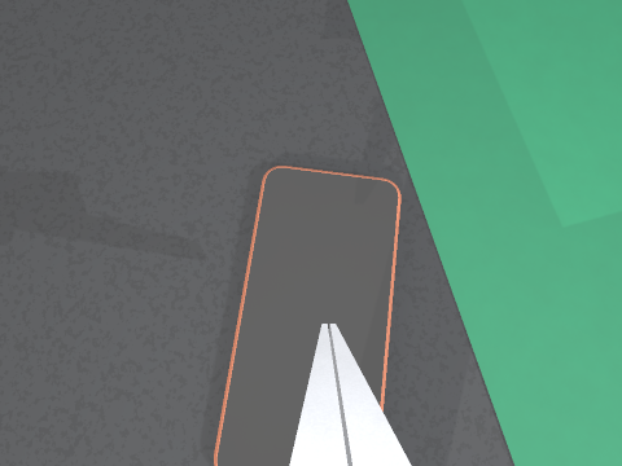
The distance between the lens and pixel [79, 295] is 203 millimeters.
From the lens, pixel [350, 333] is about 191 millimeters away.
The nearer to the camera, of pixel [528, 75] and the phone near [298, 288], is the phone near [298, 288].
